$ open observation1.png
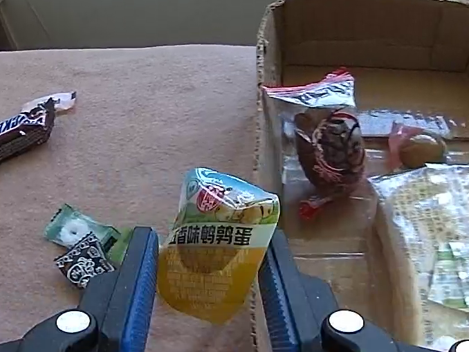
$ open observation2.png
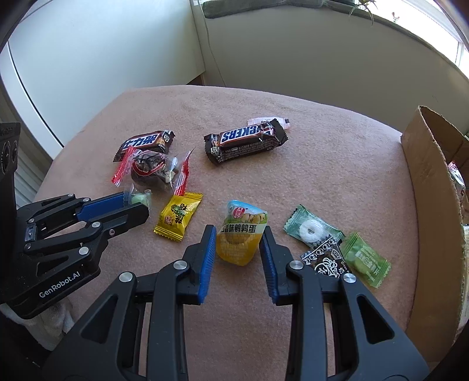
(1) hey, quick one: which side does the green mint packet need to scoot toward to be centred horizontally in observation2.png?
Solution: left
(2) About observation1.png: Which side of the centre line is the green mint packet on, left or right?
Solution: left
